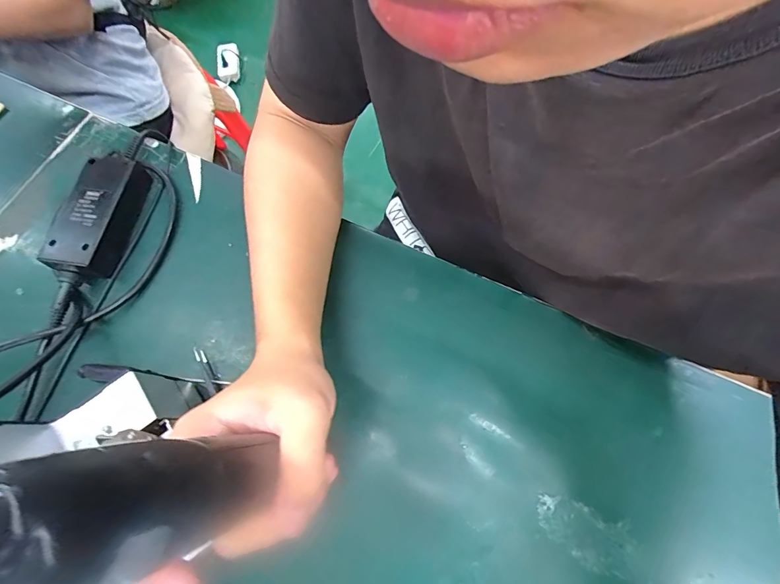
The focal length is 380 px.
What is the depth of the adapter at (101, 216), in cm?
36.4
